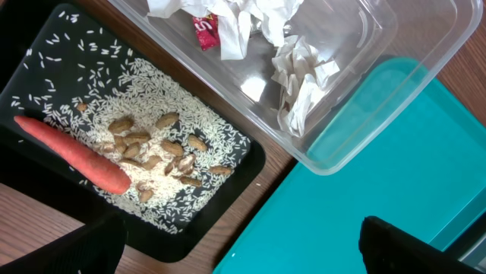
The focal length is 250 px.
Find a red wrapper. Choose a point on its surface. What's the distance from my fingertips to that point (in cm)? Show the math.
Where the fingertips would meet: at (241, 225), depth: about 9.5 cm
Red wrapper: at (205, 32), depth: about 22.7 cm
Forward = object depth - fingertip depth = 22.7 - 9.5 = 13.2 cm
Right of the fingertips: about -3.4 cm
Down from the fingertips: about -13.1 cm
Straight-line distance = sqrt(forward^2 + right^2 + down^2) = sqrt(13.2^2 + (-3.4)^2 + (-13.1)^2) = 18.9 cm
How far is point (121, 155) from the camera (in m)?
0.277
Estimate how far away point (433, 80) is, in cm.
30.1
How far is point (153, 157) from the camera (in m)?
0.283
